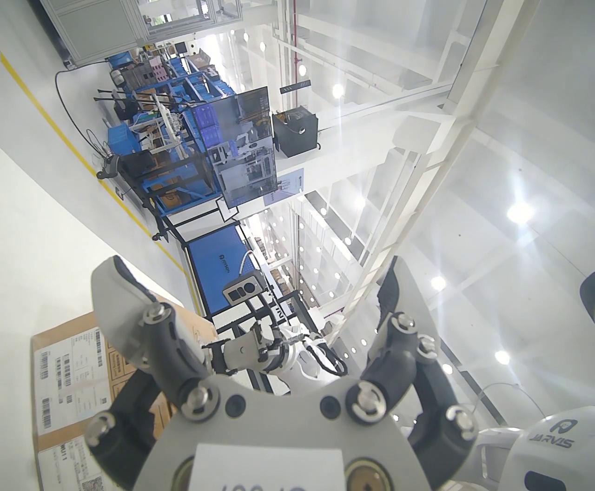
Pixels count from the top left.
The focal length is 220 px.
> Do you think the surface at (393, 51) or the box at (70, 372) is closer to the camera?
box at (70, 372)
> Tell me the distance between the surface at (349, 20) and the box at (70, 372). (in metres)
5.62
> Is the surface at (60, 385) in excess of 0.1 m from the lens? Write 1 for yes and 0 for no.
1
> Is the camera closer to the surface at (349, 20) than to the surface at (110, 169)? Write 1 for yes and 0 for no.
0
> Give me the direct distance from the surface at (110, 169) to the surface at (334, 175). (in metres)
3.70
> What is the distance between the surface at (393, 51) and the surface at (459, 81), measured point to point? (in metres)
1.20
